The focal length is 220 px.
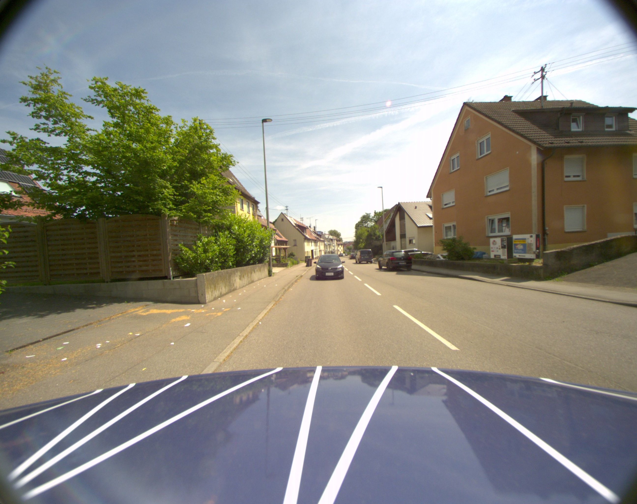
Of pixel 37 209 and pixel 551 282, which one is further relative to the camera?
pixel 551 282

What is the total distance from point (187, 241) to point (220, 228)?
7.48 feet

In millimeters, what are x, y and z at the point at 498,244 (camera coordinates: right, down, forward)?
(8708, -488, 10910)

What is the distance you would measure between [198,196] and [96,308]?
4136 millimetres

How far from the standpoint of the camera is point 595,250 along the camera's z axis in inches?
360

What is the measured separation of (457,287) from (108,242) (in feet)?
42.1

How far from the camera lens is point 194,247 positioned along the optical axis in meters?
8.20

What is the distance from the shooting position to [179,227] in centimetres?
738

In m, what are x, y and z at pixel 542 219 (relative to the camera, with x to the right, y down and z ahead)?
(12.28, -1.90, 12.33)

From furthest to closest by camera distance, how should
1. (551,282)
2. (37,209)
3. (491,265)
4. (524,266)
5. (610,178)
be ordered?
1. (610,178)
2. (491,265)
3. (524,266)
4. (551,282)
5. (37,209)

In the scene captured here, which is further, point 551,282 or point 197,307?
point 551,282

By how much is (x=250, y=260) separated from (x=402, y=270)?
12.3 metres

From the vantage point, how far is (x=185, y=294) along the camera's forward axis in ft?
21.6

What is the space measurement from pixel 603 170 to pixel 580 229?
3477mm

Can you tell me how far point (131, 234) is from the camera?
6706mm

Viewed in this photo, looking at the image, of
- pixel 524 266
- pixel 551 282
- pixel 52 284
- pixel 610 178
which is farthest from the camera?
pixel 610 178

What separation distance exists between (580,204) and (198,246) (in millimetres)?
19493

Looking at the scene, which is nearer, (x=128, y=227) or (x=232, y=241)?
(x=128, y=227)

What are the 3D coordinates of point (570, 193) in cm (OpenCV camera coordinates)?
(1388, -335, 1239)

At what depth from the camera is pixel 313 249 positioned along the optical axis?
5284cm

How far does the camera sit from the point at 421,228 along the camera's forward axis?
2834 cm

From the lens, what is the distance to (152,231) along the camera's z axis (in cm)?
665

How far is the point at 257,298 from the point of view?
801cm
